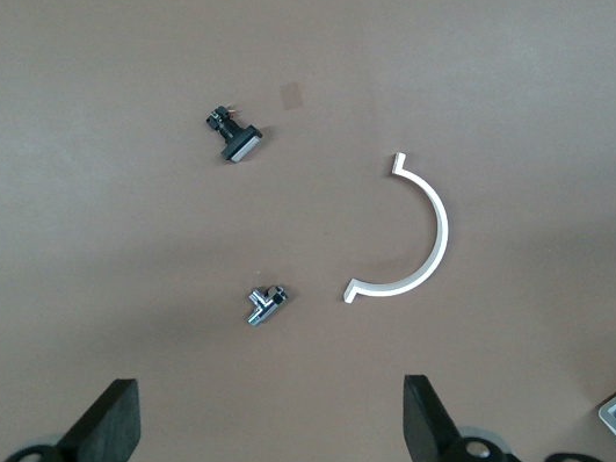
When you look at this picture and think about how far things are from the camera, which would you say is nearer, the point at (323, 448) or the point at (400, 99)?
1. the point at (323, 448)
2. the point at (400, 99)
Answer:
2
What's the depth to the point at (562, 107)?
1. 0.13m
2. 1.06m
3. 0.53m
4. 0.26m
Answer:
3
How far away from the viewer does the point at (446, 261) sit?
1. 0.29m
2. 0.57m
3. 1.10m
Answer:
2
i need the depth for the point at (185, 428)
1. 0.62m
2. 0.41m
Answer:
1
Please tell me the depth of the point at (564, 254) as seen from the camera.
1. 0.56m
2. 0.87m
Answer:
1
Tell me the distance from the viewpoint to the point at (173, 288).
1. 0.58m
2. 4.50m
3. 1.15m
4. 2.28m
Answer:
1
